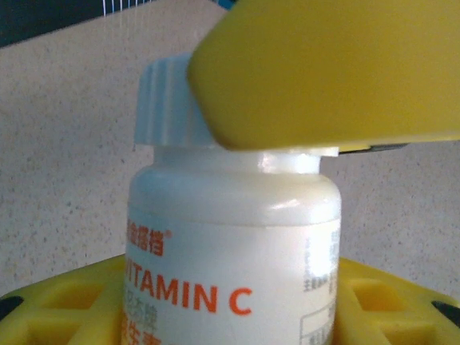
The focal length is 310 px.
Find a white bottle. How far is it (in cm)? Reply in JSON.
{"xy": [233, 233], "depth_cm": 5.0}
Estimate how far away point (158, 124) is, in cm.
5.8
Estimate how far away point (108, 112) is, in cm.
38.5
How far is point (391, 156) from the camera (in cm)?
45.6
